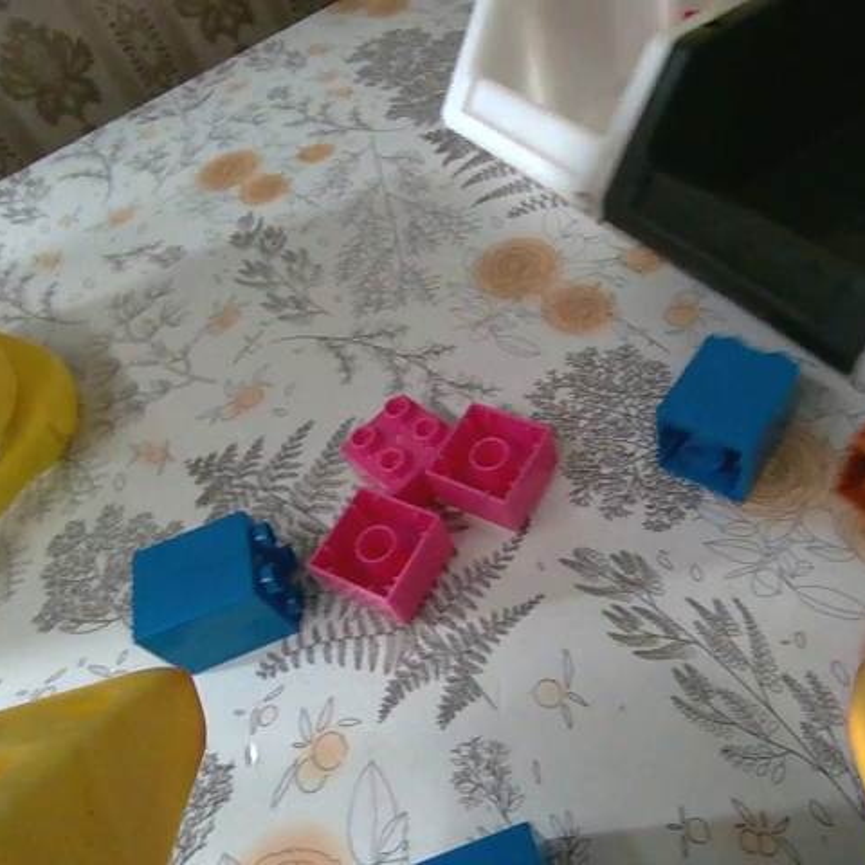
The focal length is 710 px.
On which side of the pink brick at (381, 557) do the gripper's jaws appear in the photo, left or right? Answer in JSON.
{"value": "right"}
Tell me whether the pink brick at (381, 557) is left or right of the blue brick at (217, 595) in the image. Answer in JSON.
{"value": "right"}
